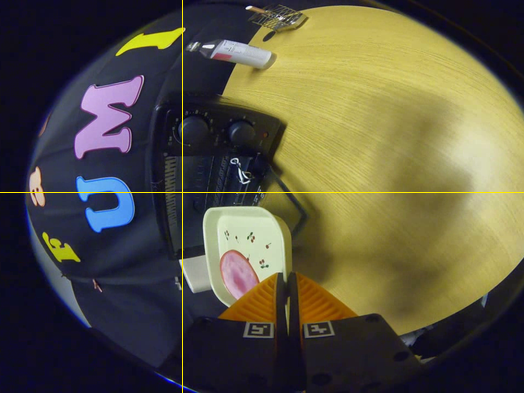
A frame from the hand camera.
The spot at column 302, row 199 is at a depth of 26.5 cm.
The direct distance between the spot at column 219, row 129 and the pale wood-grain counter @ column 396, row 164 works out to 21.0 cm.
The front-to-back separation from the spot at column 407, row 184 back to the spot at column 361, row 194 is 4.8 cm.
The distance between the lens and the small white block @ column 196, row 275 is 53.0 cm.
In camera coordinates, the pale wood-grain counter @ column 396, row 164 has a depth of 14.2 cm.
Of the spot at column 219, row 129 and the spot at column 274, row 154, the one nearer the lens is the spot at column 219, row 129.
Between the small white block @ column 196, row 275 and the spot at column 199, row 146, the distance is 51.3 cm.
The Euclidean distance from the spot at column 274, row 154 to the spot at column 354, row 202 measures 17.3 cm.
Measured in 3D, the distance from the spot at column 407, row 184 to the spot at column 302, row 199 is 15.5 cm.
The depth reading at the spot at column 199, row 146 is 21.4 cm.
